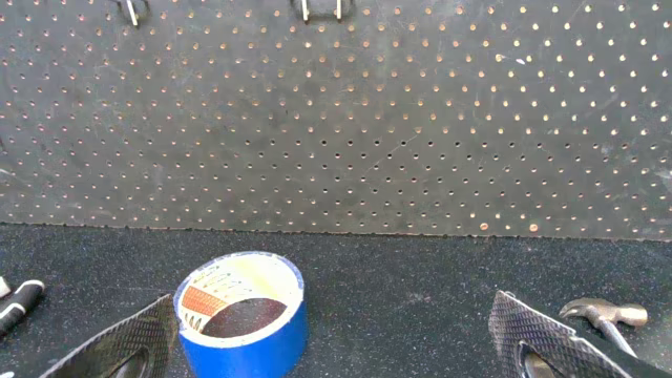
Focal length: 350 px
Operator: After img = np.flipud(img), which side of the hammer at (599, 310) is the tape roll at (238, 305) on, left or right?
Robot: left
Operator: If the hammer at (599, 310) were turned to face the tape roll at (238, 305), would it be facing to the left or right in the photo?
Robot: left
